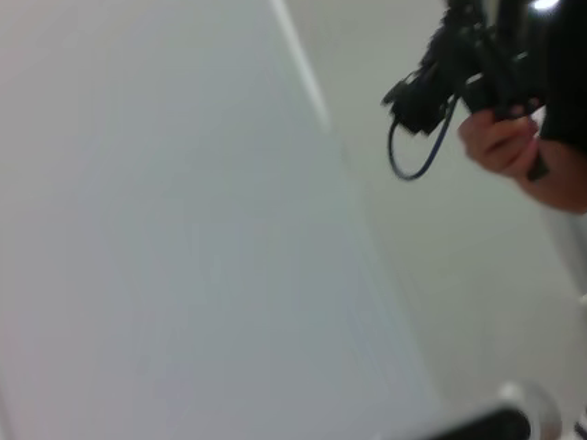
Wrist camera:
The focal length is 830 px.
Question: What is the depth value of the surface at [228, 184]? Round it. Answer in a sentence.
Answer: That's 81 cm.

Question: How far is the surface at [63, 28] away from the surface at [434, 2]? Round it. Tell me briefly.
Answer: approx 144 cm

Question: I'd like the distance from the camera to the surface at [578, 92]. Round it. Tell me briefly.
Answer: About 101 cm from the camera.

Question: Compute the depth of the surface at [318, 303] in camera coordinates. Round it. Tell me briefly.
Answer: About 77 cm.

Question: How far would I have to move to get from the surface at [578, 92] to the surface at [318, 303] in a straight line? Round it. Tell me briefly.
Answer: 46 cm

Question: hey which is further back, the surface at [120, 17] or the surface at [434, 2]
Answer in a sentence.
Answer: The surface at [434, 2] is more distant.

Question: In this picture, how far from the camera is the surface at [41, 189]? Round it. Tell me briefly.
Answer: Maybe 82 cm.

